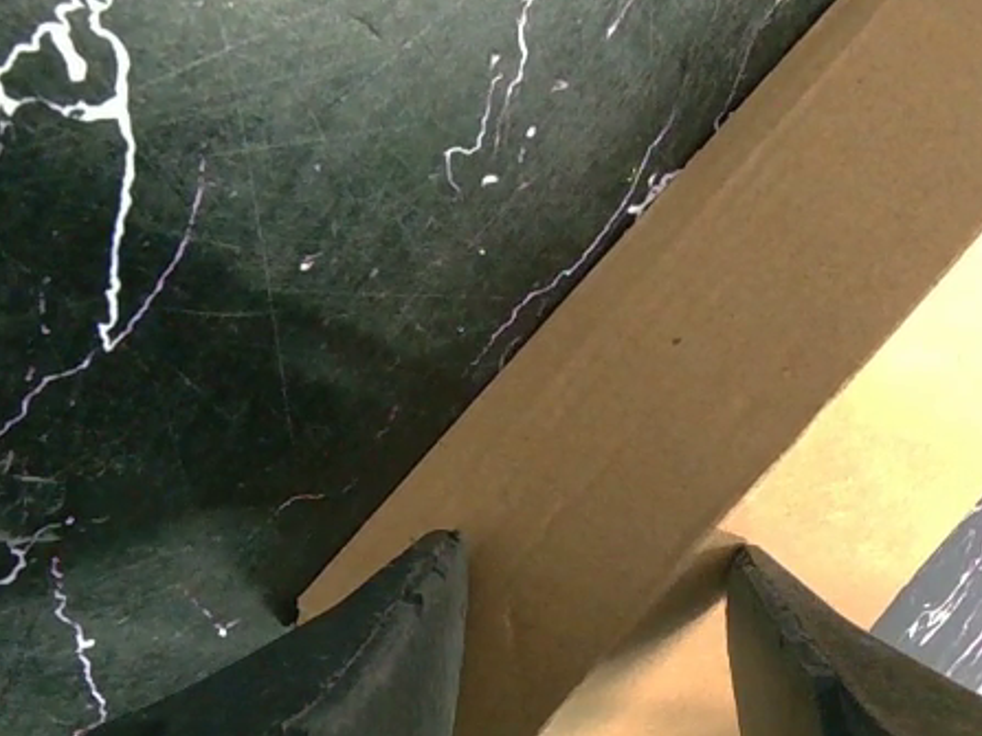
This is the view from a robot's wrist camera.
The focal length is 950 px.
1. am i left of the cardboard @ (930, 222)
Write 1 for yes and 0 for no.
1
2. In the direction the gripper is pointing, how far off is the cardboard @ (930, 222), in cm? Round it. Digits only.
3
